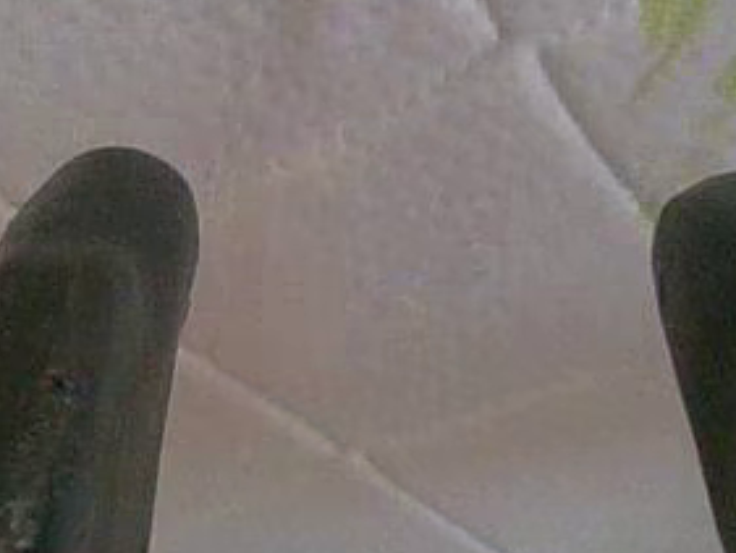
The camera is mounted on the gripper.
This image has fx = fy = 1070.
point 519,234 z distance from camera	8.1 in
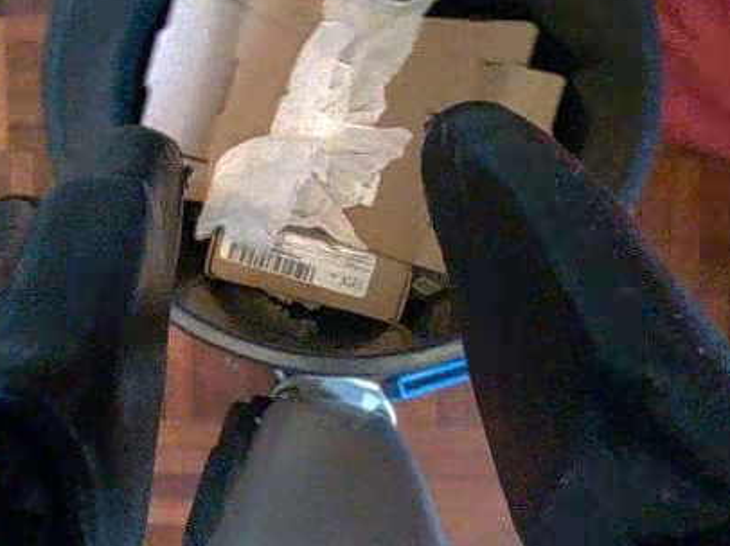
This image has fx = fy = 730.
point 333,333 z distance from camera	17.1 in
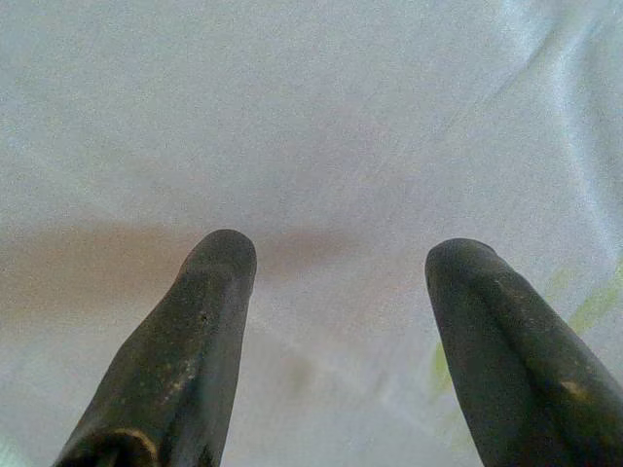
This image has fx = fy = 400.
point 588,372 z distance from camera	2.2 in
